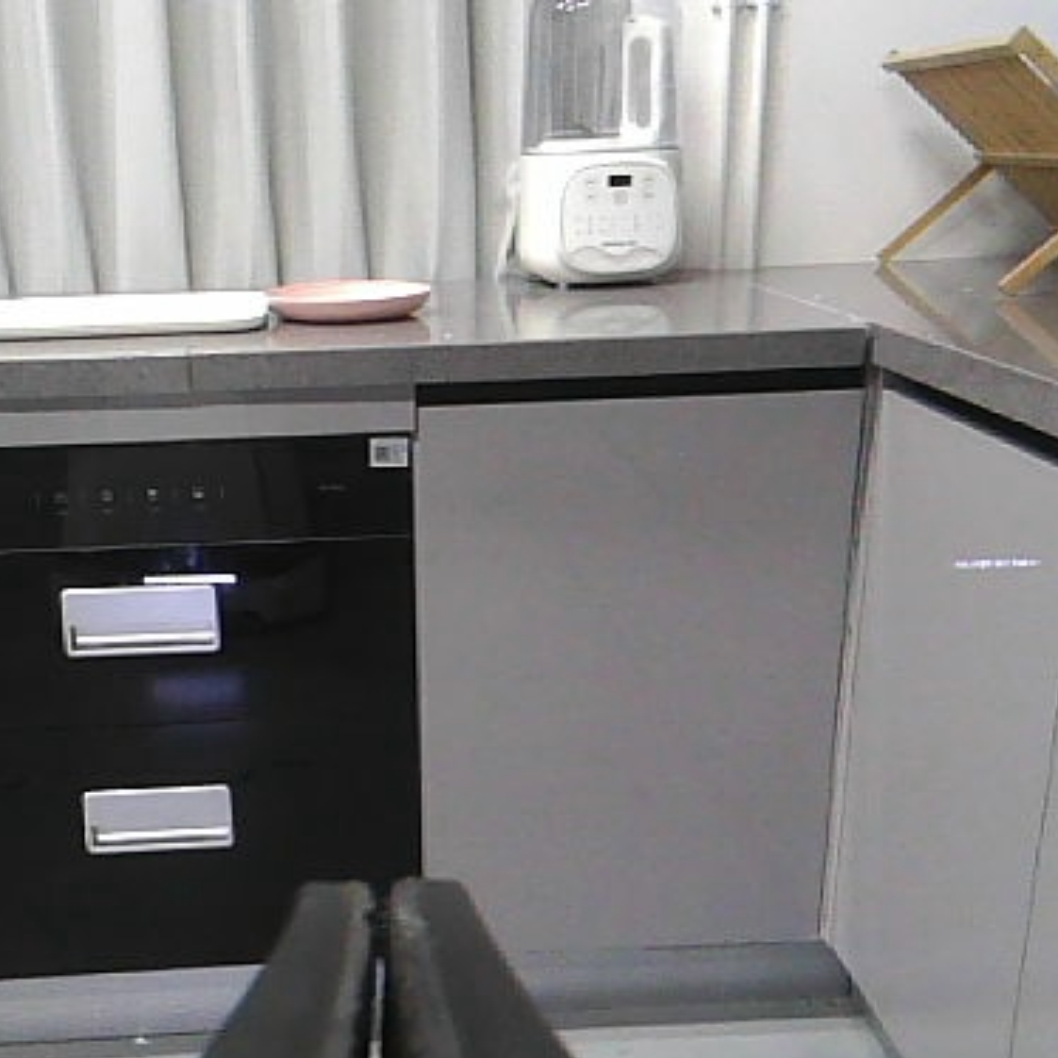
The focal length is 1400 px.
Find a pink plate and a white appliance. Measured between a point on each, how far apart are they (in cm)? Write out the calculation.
Pink plate: pixel (338, 298), depth ~ 164.6 cm
White appliance: pixel (601, 157), depth ~ 176.1 cm
Difference across the image ~ 38.3 cm
Depth difference = 176.1 - 164.6 = 11.5 cm
Straight-line distance = sqrt(difference across the image**2 + depth difference**2) = sqrt(38.3**2 + 11.5**2) = 40.0 cm
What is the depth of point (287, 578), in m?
1.495
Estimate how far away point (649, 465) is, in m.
1.456
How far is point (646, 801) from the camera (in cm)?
160.1
